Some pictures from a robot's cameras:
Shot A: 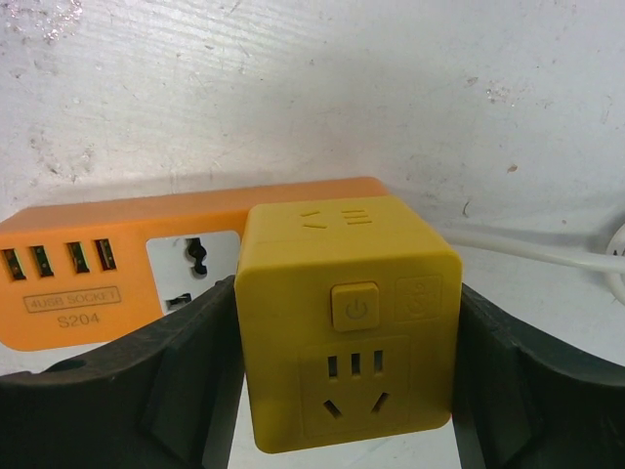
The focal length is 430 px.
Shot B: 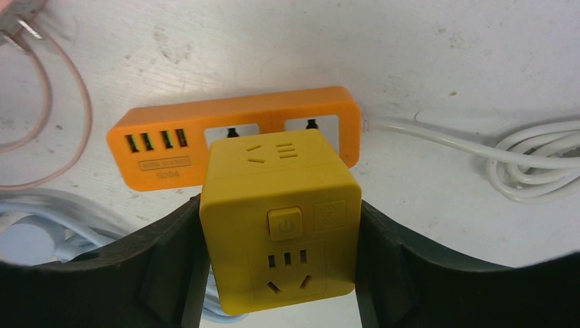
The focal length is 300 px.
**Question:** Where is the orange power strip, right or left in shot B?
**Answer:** Left

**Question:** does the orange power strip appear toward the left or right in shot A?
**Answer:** Left

